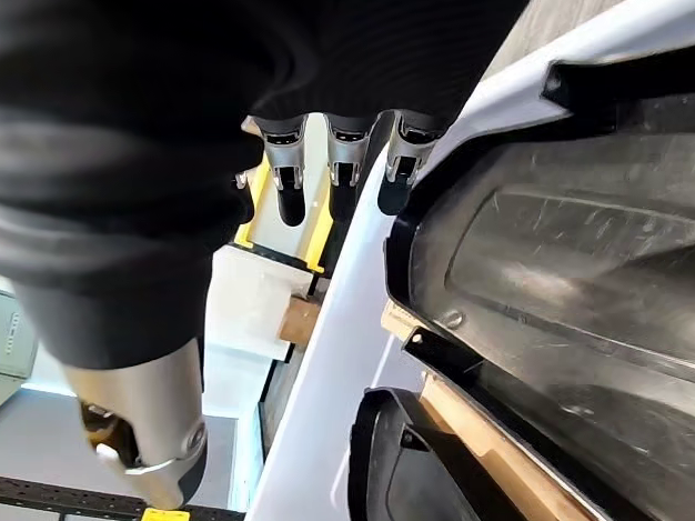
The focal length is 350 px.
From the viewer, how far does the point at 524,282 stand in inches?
6.69

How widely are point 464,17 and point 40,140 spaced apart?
0.223ft

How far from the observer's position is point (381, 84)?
7.6 cm

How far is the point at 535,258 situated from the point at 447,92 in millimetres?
109

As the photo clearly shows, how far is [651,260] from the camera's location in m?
0.125

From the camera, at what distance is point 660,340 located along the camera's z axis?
121mm

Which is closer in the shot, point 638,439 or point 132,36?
point 132,36

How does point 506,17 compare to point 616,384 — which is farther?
point 616,384

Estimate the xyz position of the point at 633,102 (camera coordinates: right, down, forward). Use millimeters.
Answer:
(105, -58, 136)

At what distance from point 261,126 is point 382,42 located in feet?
0.233

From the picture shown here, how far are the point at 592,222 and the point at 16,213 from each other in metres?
0.173

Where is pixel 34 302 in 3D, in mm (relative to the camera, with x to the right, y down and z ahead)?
(-50, 7, 53)

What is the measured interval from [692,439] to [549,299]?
6.4cm

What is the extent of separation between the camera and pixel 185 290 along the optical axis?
0.204 ft

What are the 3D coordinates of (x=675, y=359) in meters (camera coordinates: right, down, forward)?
(0.106, 0.032, 0.117)

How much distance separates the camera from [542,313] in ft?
0.526

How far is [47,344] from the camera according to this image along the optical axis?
0.060 m

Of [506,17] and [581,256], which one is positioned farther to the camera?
[581,256]

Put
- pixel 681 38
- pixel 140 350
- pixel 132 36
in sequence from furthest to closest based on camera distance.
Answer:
pixel 681 38
pixel 140 350
pixel 132 36

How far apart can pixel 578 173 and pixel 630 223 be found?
0.102 ft

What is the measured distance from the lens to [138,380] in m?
0.065

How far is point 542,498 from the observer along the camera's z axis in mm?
152

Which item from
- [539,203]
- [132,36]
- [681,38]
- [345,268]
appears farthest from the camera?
[345,268]
